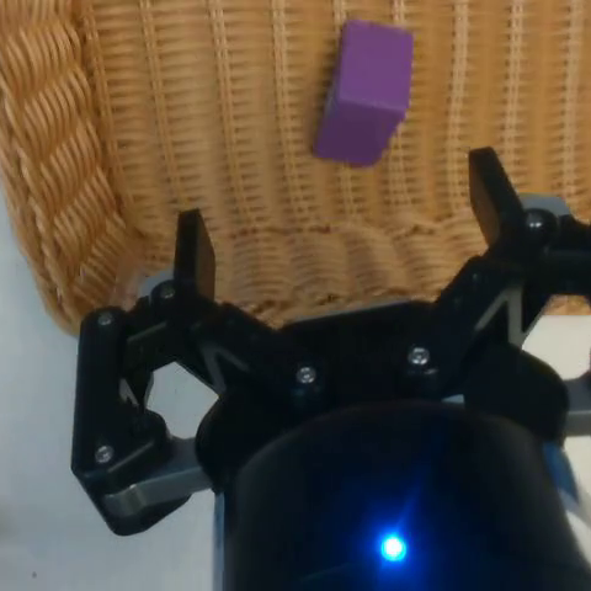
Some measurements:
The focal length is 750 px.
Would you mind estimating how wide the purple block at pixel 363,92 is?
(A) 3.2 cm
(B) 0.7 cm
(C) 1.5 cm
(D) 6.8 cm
A
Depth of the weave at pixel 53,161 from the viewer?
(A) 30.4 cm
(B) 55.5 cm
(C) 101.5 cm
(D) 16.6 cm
A
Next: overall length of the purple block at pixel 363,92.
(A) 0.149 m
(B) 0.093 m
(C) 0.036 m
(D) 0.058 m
D
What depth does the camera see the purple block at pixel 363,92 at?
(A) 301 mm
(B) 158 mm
A
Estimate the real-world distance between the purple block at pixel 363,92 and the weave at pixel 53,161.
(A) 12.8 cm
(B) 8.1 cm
A
